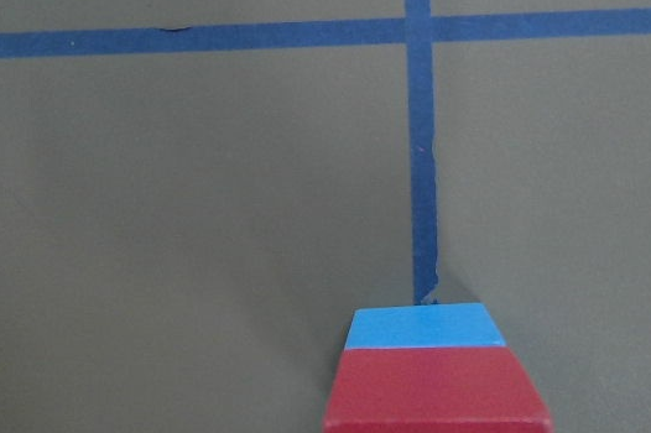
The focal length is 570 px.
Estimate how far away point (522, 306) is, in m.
0.226
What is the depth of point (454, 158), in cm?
22.5
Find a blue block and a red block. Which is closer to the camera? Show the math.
Blue block: pixel (461, 324), depth ≈ 19.2 cm
Red block: pixel (406, 405), depth ≈ 13.3 cm
Compare the depths: 13.3 < 19.2
Answer: red block
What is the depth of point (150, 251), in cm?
22.8
